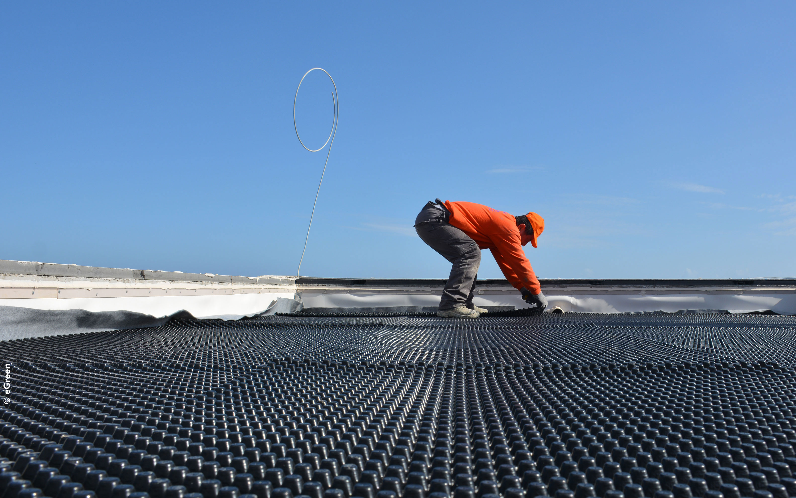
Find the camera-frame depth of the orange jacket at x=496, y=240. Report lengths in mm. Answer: Approximately 4729mm
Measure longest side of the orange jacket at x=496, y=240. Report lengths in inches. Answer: Approximately 38.7in
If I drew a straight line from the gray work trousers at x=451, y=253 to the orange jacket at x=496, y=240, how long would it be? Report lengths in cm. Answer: Approximately 36.6cm
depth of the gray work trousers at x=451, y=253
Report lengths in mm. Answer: Approximately 4665mm
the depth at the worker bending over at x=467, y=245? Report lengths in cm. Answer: Approximately 464.0cm
